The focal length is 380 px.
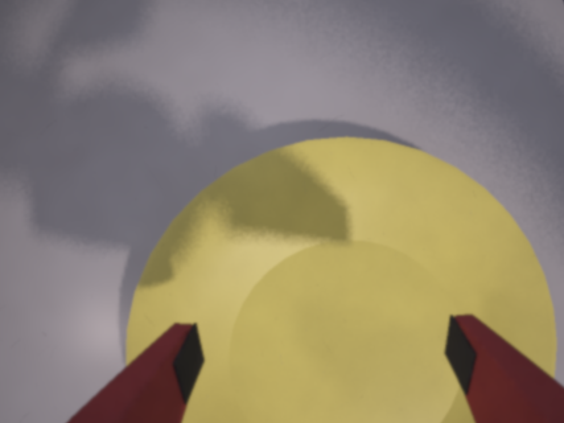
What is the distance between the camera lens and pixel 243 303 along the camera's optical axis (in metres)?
0.17

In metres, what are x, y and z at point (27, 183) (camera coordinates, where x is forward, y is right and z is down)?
(0.192, -0.154, -0.020)

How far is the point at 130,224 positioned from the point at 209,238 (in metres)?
0.05

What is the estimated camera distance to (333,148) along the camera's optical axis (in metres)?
0.16

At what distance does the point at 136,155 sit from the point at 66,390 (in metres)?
0.13

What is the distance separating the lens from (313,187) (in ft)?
0.55

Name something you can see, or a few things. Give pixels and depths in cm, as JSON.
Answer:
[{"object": "plate", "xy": [338, 344], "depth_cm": 16.0}]

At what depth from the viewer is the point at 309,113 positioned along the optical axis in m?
0.19

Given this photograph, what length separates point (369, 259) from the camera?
16.9 centimetres

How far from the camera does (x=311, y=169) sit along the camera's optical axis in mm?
164

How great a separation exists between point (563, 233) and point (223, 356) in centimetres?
19.5

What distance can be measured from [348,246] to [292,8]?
0.491 ft

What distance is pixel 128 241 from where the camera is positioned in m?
0.18

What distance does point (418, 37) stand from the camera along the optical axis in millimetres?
203

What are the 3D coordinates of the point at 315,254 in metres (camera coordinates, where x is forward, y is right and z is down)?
(0.171, 0.015, 0.020)
